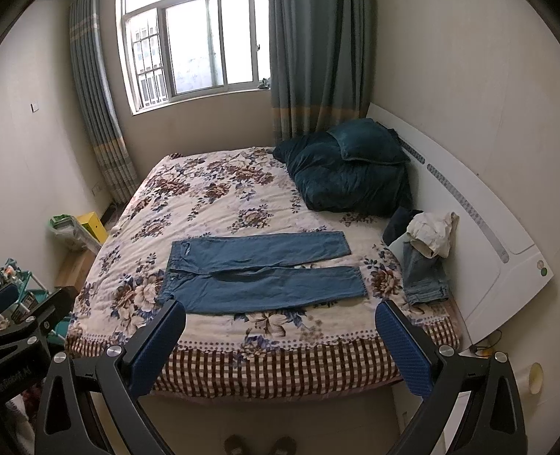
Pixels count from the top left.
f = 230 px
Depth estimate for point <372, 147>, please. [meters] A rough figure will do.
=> 1.16 m
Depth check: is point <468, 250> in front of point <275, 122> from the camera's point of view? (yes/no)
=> yes
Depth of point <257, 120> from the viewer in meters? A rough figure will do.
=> 1.91 m
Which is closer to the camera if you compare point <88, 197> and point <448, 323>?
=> point <448, 323>
